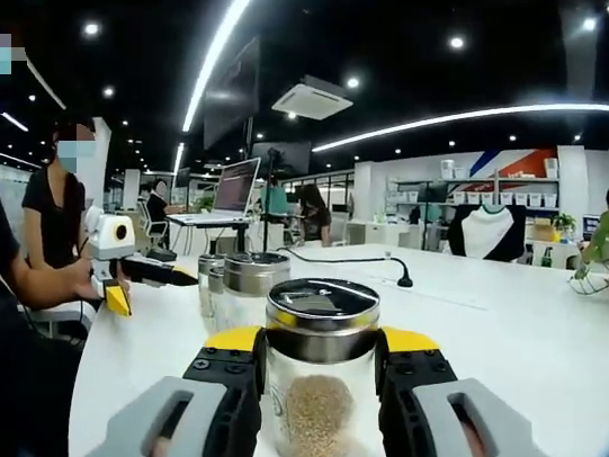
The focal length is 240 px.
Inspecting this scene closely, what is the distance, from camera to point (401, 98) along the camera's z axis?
3.223 metres

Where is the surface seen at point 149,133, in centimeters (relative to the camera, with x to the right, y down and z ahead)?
(-379.6, -224.2, 450.4)

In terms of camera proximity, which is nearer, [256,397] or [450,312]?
[256,397]

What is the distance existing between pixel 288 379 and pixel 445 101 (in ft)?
14.014

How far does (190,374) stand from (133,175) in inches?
265.74

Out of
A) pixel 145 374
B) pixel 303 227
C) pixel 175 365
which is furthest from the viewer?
pixel 303 227

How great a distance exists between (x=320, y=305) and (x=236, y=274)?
93 millimetres

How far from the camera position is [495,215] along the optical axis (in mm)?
838

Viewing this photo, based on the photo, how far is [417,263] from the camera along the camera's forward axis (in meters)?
0.741

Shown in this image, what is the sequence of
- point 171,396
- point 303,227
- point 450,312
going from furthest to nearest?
point 303,227
point 450,312
point 171,396

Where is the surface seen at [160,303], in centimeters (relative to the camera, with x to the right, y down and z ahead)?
(-24.2, 12.5, 33.0)

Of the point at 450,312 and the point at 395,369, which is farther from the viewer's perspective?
the point at 450,312

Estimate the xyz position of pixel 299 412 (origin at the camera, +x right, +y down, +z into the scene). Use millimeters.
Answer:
(-4, 88, 89)

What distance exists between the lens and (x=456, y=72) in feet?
7.152

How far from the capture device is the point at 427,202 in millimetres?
3410

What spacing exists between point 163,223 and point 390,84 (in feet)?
13.048

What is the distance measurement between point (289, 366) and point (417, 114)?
181.50 inches

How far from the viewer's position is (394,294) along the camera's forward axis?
445 millimetres

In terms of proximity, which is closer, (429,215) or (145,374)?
(145,374)

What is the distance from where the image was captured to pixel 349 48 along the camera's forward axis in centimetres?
224.3

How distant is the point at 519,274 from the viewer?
509mm

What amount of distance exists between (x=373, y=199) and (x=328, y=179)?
52.04 inches

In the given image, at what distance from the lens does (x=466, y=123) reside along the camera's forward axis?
11.440ft
